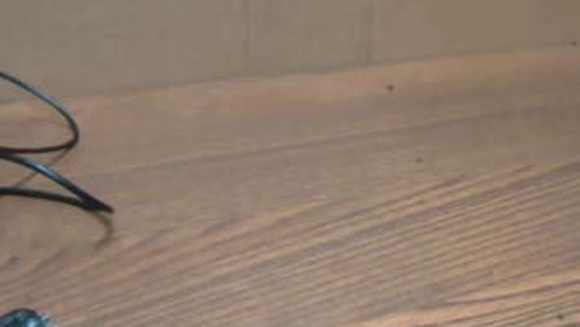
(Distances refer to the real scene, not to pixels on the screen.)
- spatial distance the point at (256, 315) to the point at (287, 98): 302 mm
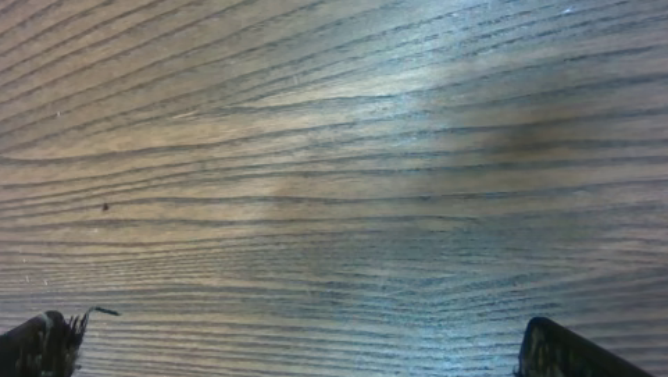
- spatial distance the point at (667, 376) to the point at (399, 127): 115 mm
